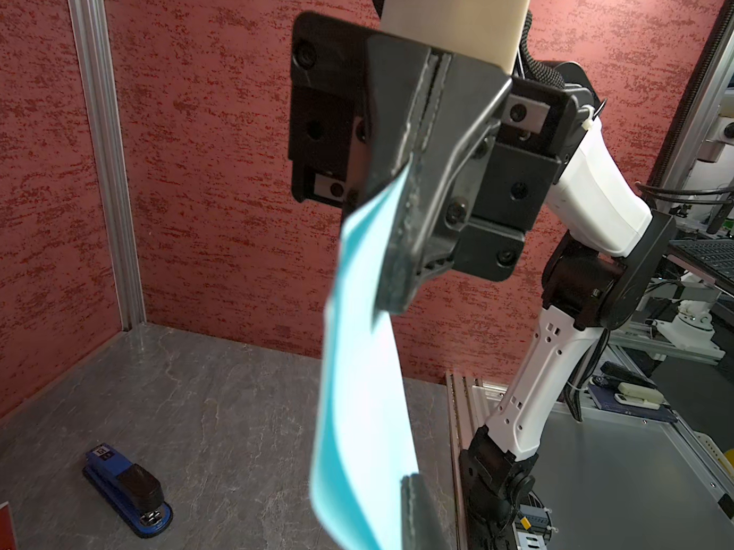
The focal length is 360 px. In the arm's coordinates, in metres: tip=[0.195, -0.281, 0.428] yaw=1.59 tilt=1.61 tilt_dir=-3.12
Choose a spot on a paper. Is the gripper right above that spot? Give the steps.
Paper: pixel (356, 513)
Spot straight below the gripper: (401, 492)
Gap right in the image ≈ -0.012 m
Gap up in the image ≈ -0.024 m
Image right, in the arm's axes = (cos(yaw), sin(yaw)) = (cos(1.59), sin(1.59)) = (-0.019, 1.000)
Image up, in the arm's axes = (-sin(yaw), cos(yaw)) = (-1.000, -0.019)
Move = gap right × image right + gap up × image up = -0.012 × (-0.019, 1.000) + (-0.024) × (-1.000, -0.019) = (0.024, -0.012) m
Target = tip + move = (0.195, -0.281) + (0.024, -0.012) = (0.219, -0.293) m
Distance to move = √(0.024² + (-0.012)²) = 0.027 m
Lined up (within 0.02 m)? 0.027 ≥ 0.02, so no
